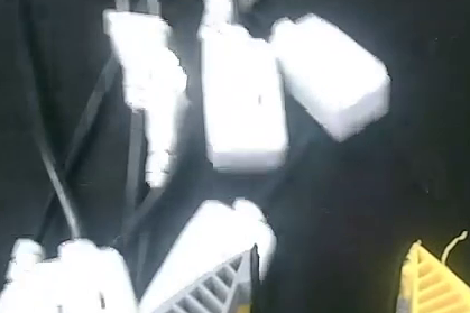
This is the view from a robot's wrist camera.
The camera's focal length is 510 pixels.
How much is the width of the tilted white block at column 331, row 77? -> 37 millimetres.
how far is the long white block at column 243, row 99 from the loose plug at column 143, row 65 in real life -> 45 millimetres.
